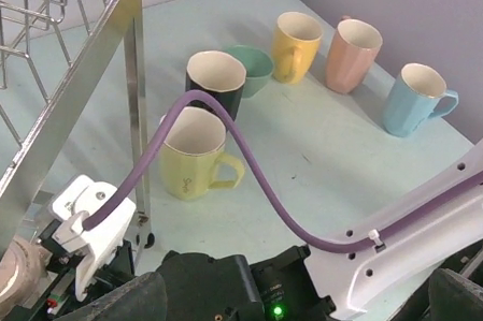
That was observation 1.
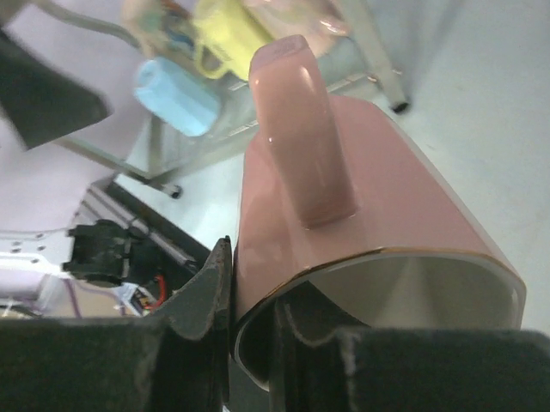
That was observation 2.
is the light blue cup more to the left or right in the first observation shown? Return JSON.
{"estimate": "right"}
